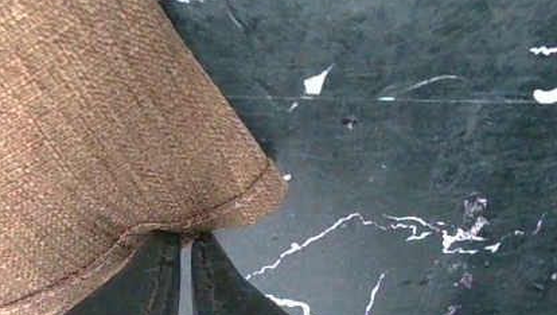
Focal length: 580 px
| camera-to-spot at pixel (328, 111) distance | 13.9 centimetres |
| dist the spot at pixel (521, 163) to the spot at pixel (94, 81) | 10.7 centimetres |
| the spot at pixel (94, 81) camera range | 10.3 centimetres |
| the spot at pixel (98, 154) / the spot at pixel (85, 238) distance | 2.0 centimetres |
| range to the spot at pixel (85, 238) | 11.7 centimetres |
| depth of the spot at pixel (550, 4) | 13.5 centimetres |
